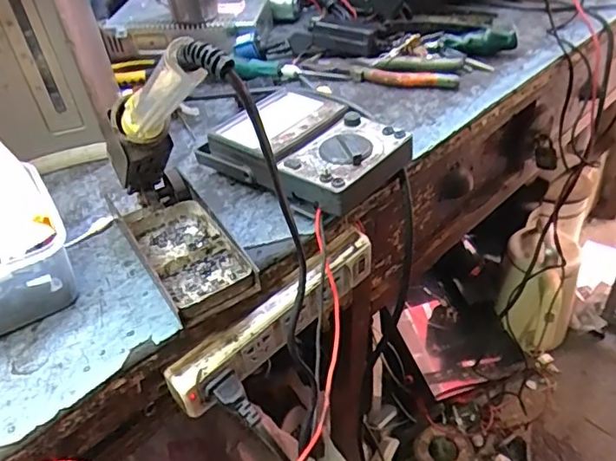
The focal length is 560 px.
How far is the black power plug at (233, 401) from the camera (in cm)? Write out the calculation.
Edges: (217, 376), (253, 427)
True span: about 4.9 cm
Span in pixels = sqrt((253 - 217)^2 + (427 - 376)^2) = 62 px
Distance = focal length * true span / span in pixels = 560 * 4.9 / 62 = 44.3 cm
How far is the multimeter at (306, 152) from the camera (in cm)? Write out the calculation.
Edges: (200, 163), (412, 138)
True span: about 20.2 cm
Span in pixels = sqrt((412 - 200)^2 + (163 - 138)^2) = 213 px
Distance = focal length * true span / span in pixels = 560 * 20.2 / 213 = 53.1 cm
